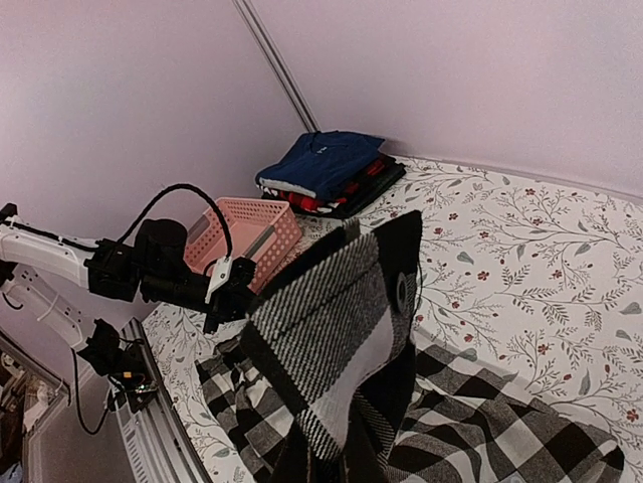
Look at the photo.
Input: Which object lies further away from the lens, the spot at pixel x=135, y=345 or the spot at pixel x=572, y=197?
A. the spot at pixel x=572, y=197
B. the spot at pixel x=135, y=345
Output: B.
Input: The spot at pixel x=135, y=345 to the spot at pixel x=572, y=197, how far?
A. 0.930 meters
B. 0.522 meters
Output: A.
Input: Who's farther from the camera here, the spot at pixel x=276, y=63 or the spot at pixel x=536, y=341?
A. the spot at pixel x=536, y=341
B. the spot at pixel x=276, y=63
Output: B.
